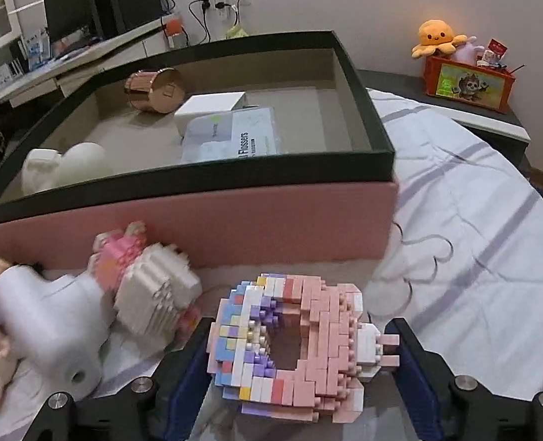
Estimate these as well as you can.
Between pixel (x=359, y=380) and pixel (x=151, y=288), the one more in the foreground is pixel (x=359, y=380).
The distance from the camera to pixel (x=92, y=129) is 30.1 centimeters.
The photo places pixel (x=374, y=62) at a depth of 111.6 centimeters.
